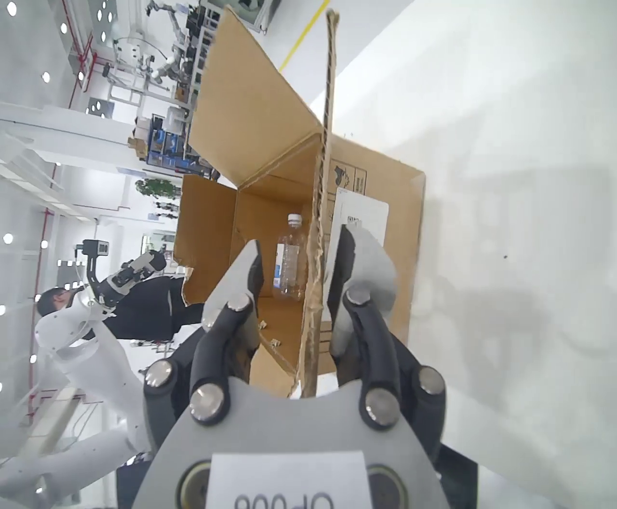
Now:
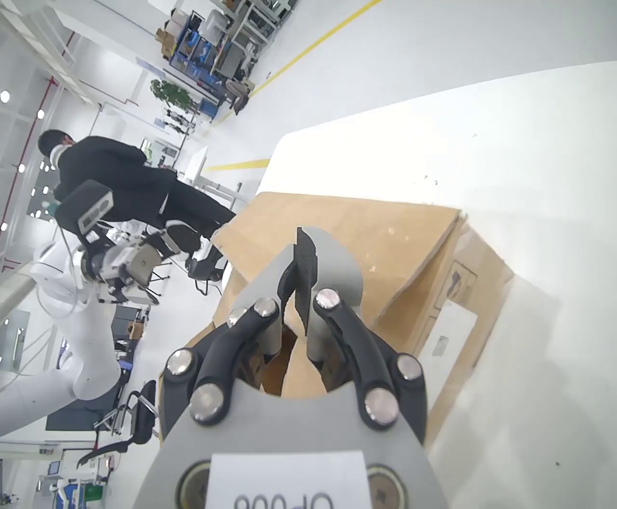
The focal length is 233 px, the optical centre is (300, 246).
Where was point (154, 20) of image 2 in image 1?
[122, 132]
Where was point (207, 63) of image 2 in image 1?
[179, 151]
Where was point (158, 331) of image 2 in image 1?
hidden
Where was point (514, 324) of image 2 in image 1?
[425, 182]
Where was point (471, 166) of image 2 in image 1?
[365, 108]
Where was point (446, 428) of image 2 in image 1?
[419, 284]
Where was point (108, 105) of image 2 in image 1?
[103, 217]
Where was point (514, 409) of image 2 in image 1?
[452, 236]
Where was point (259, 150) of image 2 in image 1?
hidden
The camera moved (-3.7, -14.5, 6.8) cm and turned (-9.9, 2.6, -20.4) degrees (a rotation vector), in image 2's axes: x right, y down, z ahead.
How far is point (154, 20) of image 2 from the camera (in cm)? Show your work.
Match in image 1: (122, 132)
Lens distortion: too large to triangulate
Depth: about 444.7 cm
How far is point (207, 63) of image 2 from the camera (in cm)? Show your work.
Match in image 1: (179, 151)
Lens distortion: too large to triangulate
Depth: about 464.7 cm
